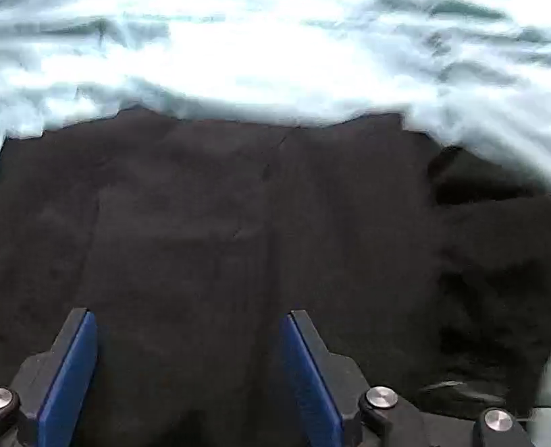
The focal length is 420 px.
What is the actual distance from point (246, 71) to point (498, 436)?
0.368m

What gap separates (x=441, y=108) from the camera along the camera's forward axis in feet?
1.096

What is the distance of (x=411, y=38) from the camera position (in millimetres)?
369

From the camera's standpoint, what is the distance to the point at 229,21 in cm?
40.5

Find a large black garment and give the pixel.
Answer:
[247,234]

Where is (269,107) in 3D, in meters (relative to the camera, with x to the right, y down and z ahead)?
(-0.003, -0.102, 0.357)

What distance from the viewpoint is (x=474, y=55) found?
0.347m

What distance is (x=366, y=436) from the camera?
0.253ft

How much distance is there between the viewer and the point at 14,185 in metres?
0.301

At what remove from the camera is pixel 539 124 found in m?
0.306

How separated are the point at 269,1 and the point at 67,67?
244 mm

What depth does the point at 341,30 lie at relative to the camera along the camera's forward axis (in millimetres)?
384

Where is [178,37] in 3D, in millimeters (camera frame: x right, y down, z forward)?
(-98, -201, 405)

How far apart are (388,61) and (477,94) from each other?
9.0 centimetres
